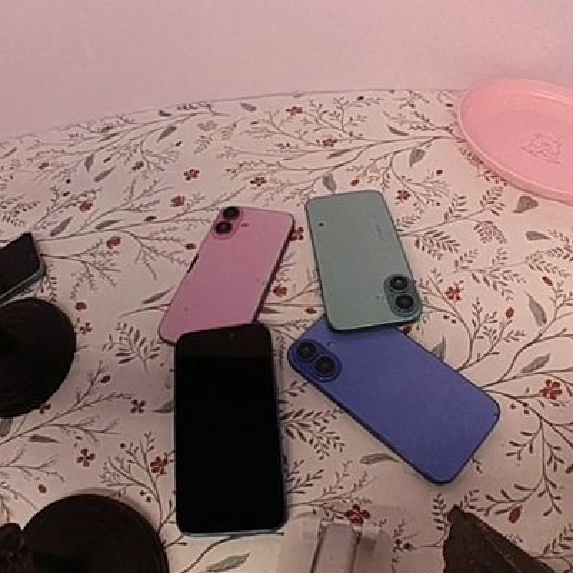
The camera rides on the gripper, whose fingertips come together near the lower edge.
Are the jaws nearer the pink phone located at (222, 292) or the blue phone located at (416, 403)?
the blue phone

In which direction and by how much should the end effector translate sideways to align with the black phone located at (225, 415)?
left 5 mm

Tell me the along-axis distance from the gripper's tips to the black phone located at (225, 415).
194 mm

Ignoring left-right and up-down, how far ahead of the fingers along the gripper's pointing direction is the teal phone located at (365, 272)?
274 mm

Which way is the teal phone located at (365, 272), left or right of the gripper jaws?
right

